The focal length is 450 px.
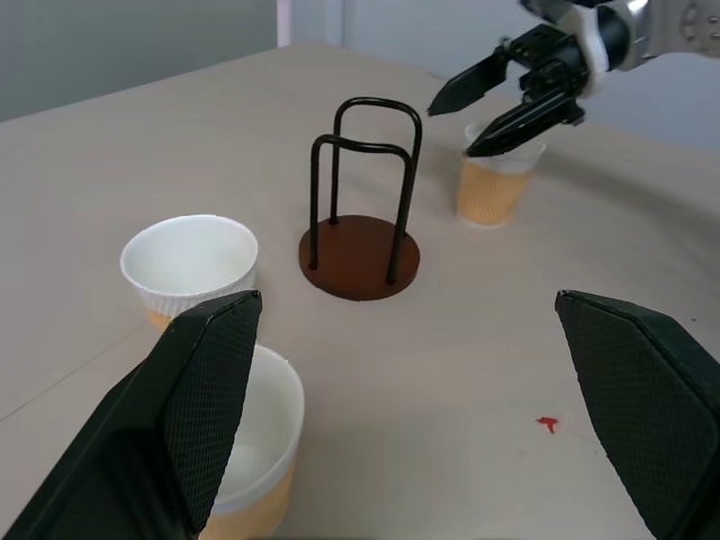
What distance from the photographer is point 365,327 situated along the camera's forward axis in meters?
0.330

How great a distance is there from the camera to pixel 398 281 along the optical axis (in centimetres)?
35.9

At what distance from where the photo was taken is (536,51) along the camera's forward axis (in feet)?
1.077

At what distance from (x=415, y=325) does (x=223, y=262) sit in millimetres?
146

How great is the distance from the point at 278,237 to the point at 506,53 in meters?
0.245

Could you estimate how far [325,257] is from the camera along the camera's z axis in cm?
37.4

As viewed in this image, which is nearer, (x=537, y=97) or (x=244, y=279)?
(x=244, y=279)

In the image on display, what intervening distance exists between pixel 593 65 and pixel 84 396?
16.13 inches

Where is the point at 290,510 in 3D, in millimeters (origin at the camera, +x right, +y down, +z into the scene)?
(-37, 127, 233)

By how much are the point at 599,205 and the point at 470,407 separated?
30.8 centimetres

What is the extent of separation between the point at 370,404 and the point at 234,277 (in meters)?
0.118

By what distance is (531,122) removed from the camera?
1.030 feet

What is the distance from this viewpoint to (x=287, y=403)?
0.674 feet

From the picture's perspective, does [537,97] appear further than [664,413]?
Yes

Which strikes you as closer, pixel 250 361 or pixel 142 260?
pixel 250 361

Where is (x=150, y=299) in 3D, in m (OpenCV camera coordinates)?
(-0.112, 0.015, 0.236)

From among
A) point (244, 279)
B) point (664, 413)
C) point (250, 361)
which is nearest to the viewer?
point (664, 413)

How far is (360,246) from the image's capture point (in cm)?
38.5

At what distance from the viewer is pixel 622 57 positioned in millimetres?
339

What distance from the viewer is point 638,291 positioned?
375 mm

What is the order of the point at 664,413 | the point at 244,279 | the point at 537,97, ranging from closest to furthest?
the point at 664,413
the point at 244,279
the point at 537,97

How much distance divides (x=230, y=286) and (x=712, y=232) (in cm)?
48.0

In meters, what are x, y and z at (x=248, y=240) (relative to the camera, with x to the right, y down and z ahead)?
(-0.069, -0.020, 0.276)
